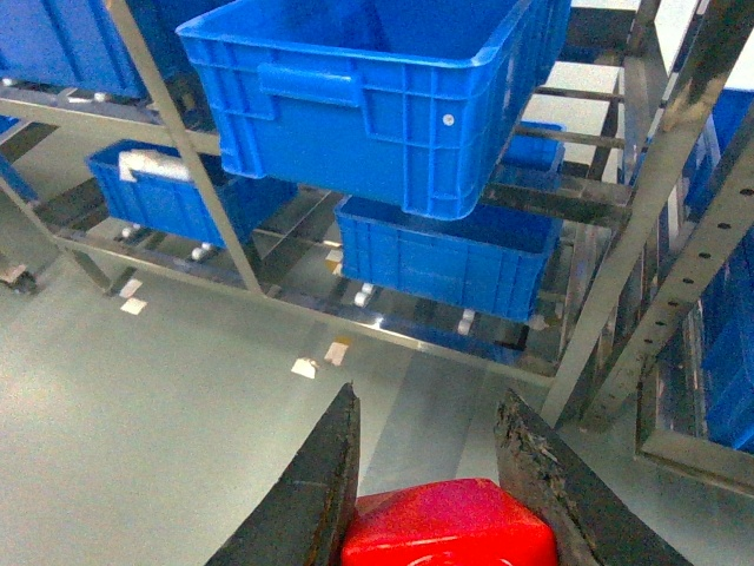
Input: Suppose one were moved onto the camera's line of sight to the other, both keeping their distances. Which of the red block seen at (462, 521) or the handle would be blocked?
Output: the handle
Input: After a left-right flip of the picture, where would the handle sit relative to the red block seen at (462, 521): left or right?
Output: right
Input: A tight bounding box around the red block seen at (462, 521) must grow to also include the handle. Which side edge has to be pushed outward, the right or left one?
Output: left
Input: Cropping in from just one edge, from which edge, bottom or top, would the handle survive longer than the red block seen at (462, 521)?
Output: bottom
